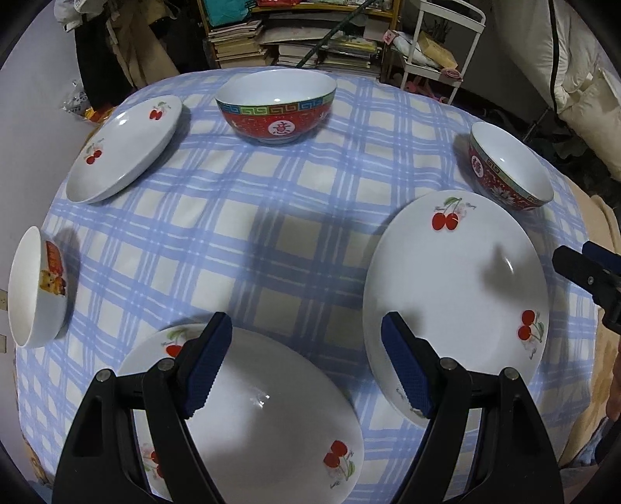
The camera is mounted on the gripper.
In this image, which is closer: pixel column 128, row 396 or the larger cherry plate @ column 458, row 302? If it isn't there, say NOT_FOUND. That's pixel column 128, row 396.
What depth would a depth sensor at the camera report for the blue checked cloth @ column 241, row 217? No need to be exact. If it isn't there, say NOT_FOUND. Somewhere near 18 cm.
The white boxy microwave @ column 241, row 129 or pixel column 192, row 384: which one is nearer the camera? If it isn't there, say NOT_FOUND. NOT_FOUND
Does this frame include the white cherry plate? Yes
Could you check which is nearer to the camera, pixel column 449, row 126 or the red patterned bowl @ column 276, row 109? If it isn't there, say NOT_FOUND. Looks like the red patterned bowl @ column 276, row 109.
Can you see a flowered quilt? No
